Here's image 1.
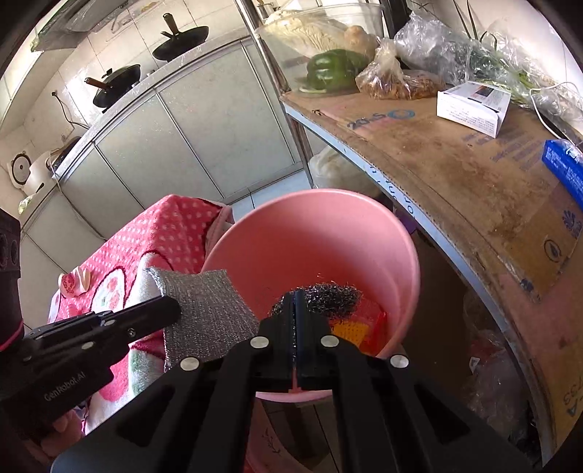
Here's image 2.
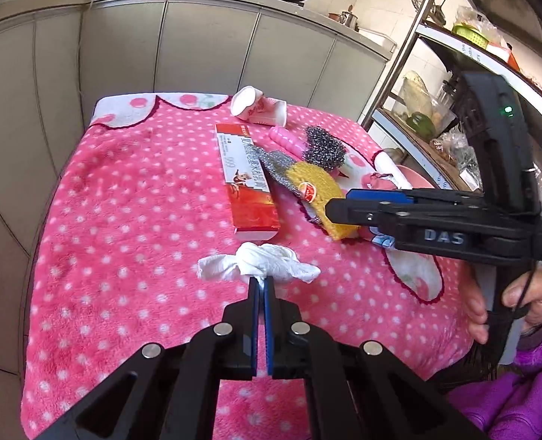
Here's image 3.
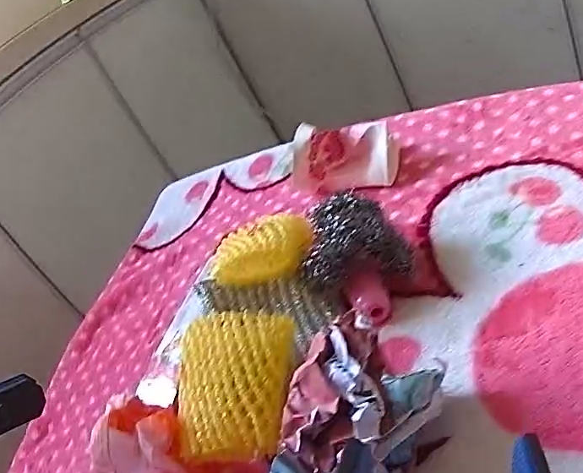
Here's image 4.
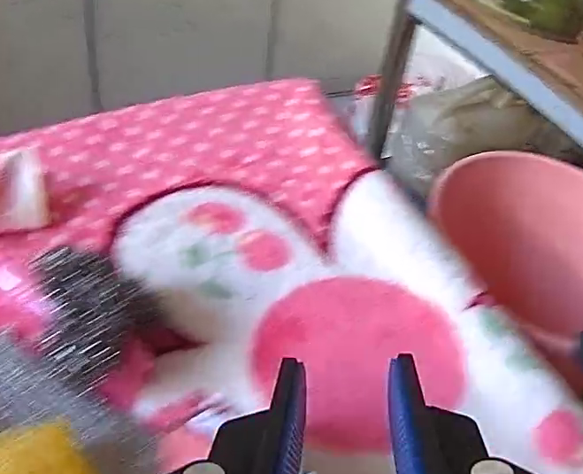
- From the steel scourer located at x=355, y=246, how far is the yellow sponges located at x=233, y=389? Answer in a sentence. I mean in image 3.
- The vector from the steel scourer located at x=355, y=246 to the yellow sponges located at x=233, y=389 has a length of 9.8 cm.
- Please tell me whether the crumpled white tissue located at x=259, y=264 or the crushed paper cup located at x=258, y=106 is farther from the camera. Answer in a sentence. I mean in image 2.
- As for the crumpled white tissue located at x=259, y=264 and the crushed paper cup located at x=258, y=106, the farther away is the crushed paper cup.
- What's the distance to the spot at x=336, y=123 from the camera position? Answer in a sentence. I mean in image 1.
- The spot at x=336, y=123 appears at a camera distance of 23.3 cm.
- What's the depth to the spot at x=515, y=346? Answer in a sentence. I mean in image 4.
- The distance between the lens and the spot at x=515, y=346 is 27.1 cm.
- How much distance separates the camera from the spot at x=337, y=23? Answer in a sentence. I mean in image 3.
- The spot at x=337, y=23 appears at a camera distance of 110.9 cm.
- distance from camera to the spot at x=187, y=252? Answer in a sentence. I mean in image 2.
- The spot at x=187, y=252 is at a depth of 16.7 cm.
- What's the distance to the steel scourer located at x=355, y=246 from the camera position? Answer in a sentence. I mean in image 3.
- The steel scourer located at x=355, y=246 appears at a camera distance of 27.5 cm.
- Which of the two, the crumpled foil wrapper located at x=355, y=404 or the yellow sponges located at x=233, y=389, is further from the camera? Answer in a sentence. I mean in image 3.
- Between the crumpled foil wrapper located at x=355, y=404 and the yellow sponges located at x=233, y=389, the greater distance from the camera belongs to the yellow sponges.
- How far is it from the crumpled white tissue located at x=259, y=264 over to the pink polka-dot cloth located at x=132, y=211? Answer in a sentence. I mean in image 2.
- The distance separating the crumpled white tissue located at x=259, y=264 and the pink polka-dot cloth located at x=132, y=211 is roughly 12.7 cm.
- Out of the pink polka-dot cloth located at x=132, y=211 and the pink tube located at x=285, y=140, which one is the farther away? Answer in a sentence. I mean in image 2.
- Between the pink tube located at x=285, y=140 and the pink polka-dot cloth located at x=132, y=211, the one that lies farther from the camera is the pink tube.
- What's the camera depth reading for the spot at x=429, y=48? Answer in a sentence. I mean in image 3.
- The camera sees the spot at x=429, y=48 at a depth of 106.4 cm.
